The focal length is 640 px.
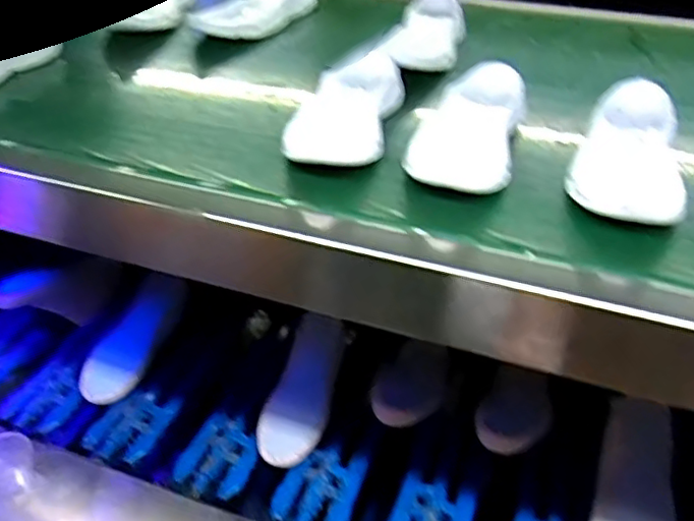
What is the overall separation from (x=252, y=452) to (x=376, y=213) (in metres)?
0.414

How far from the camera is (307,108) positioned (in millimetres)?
634

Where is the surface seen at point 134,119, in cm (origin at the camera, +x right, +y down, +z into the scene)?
(-23.6, -15.7, 70.8)

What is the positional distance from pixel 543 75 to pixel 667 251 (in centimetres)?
34.3

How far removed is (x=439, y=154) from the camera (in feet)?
1.892

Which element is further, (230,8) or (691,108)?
(230,8)

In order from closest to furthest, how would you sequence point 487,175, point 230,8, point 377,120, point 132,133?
1. point 487,175
2. point 377,120
3. point 132,133
4. point 230,8

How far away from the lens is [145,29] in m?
0.904

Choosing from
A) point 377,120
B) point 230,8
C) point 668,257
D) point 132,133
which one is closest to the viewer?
point 668,257

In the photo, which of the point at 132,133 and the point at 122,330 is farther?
the point at 122,330

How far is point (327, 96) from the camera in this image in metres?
0.658

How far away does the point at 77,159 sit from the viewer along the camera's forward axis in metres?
0.637

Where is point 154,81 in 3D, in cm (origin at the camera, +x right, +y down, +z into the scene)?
(-23.7, -22.0, 78.4)

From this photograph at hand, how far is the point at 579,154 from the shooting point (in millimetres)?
583

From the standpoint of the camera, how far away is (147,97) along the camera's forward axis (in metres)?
0.749

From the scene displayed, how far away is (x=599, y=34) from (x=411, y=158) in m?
0.420

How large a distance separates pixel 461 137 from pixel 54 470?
615 mm

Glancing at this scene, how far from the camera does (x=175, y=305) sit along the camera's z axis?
3.149 ft

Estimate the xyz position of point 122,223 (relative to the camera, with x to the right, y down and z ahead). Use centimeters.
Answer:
(-30.6, -5.1, 87.0)

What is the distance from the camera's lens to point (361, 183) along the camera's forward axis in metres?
0.592

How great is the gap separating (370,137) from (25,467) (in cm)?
56.2

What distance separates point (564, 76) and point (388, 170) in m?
0.316

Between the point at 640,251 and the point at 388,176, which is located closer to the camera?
the point at 640,251
